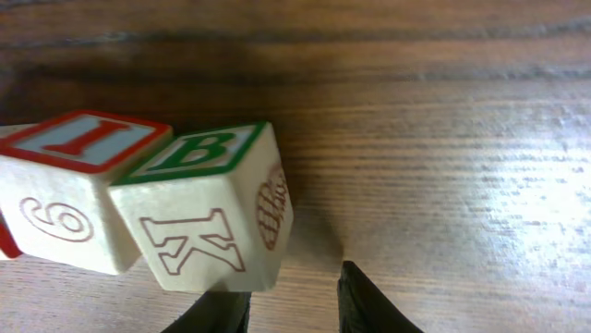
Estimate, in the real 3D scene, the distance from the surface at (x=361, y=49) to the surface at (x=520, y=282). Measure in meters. 0.086 metres
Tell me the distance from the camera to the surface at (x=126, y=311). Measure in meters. 0.137 metres
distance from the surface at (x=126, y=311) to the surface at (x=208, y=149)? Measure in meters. 0.113 metres
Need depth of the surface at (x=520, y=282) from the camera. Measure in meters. 0.091 metres
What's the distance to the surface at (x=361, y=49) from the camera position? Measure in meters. 0.069 metres
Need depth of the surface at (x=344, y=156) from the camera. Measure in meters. 0.082 metres
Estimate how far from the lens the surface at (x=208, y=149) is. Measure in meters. 0.069 metres
